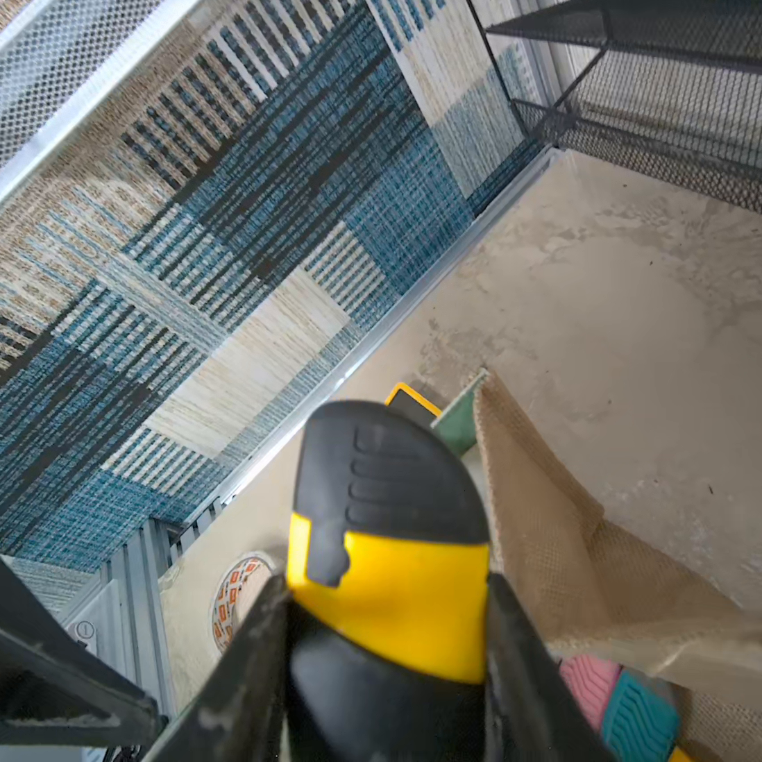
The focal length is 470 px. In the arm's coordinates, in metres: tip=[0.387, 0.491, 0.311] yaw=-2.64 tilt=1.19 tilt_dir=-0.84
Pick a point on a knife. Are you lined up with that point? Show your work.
Knife: at (387, 563)
Where the gripper would land, going straight down: (384, 608)
Error right in the image ~ 0.012 m
Error up in the image ~ 0.001 m
Image right, in the arm's axes = (cos(yaw), sin(yaw)) = (cos(-2.64), sin(-2.64)) = (-0.877, -0.481)
Image up, in the arm's axes = (-sin(yaw), cos(yaw)) = (0.481, -0.877)
Move = error right * image right + error up * image up = 0.012 * (-0.877, -0.481) + 0.001 * (0.481, -0.877) = (-0.010, -0.007) m
Goal = tip + move = (0.387, 0.491) + (-0.010, -0.007) = (0.377, 0.484) m
Distance to move = sqrt((-0.010)**2 + (-0.007)**2) = 0.012 m
Lined up (within 0.02 m)? 0.012 < 0.02, so yes
